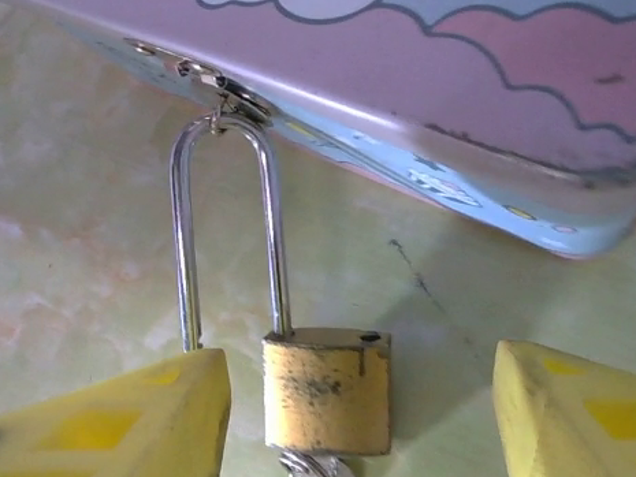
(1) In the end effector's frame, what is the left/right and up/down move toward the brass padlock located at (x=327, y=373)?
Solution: Left: 0.007 meters, down: 0.021 meters.
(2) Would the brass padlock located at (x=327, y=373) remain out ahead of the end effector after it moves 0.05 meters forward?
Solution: Nope.
